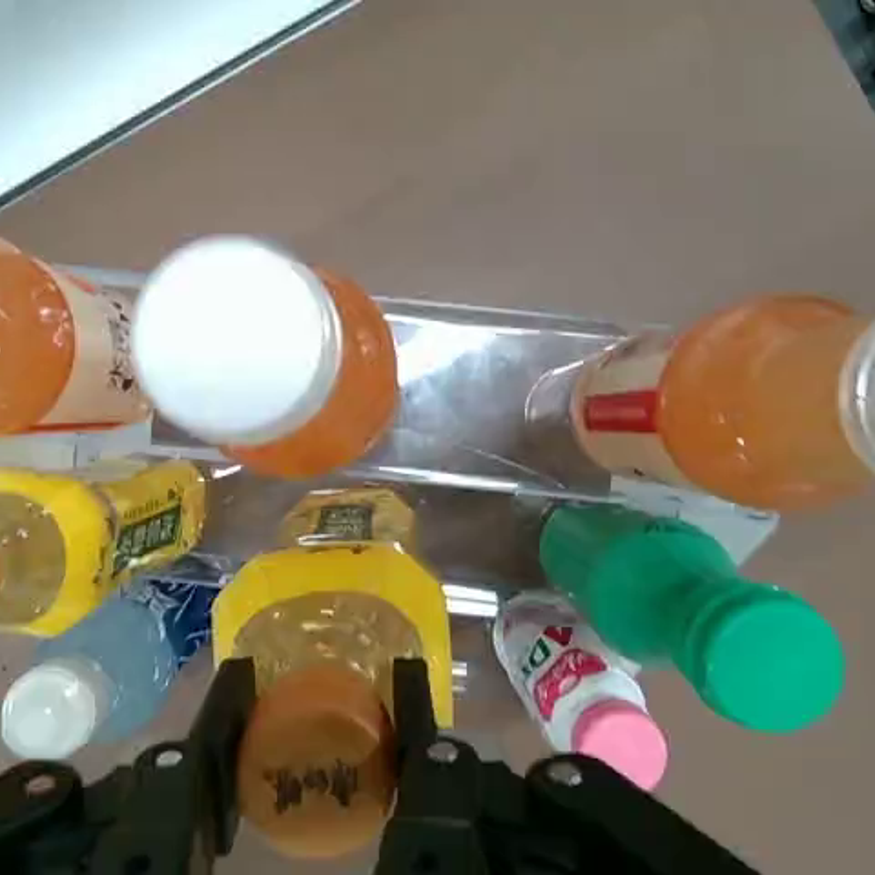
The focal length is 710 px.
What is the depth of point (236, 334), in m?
0.13
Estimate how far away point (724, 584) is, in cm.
23.5
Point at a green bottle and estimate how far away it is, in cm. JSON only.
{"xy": [653, 584], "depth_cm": 27.5}
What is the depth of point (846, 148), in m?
0.50
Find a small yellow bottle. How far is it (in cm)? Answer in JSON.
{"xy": [30, 547], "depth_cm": 23.9}
